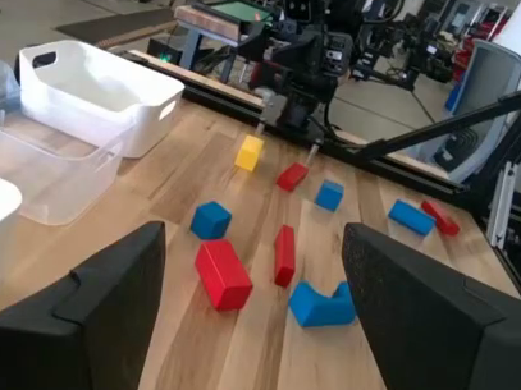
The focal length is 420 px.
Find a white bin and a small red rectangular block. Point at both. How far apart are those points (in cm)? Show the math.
White bin: pixel (91, 83), depth ≈ 63.9 cm
Small red rectangular block: pixel (447, 226), depth ≈ 64.2 cm
Offset in the image plane ≈ 59.5 cm
Depth offset = 64.2 − 63.9 = 0.3 cm
Distance = √(offset in the image plane² + depth offset²) = √(59.5² + 0.3²) = 59.5 cm
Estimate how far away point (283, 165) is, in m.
0.670
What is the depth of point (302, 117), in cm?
76.0
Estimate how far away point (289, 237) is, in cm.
45.4
